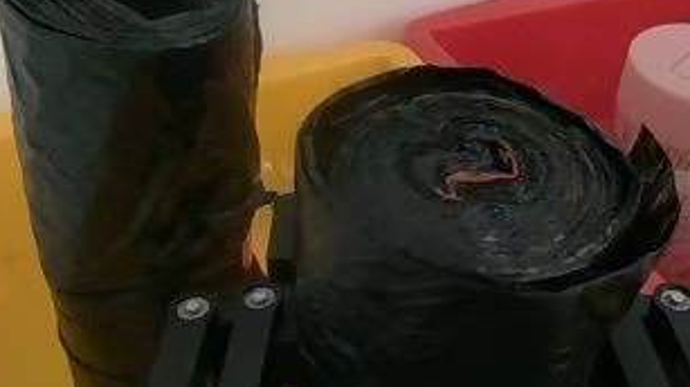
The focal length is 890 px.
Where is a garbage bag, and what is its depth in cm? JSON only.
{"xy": [126, 25], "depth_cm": 15.8}
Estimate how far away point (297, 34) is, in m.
0.32
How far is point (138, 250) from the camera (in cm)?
17.9
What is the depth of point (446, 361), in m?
0.11
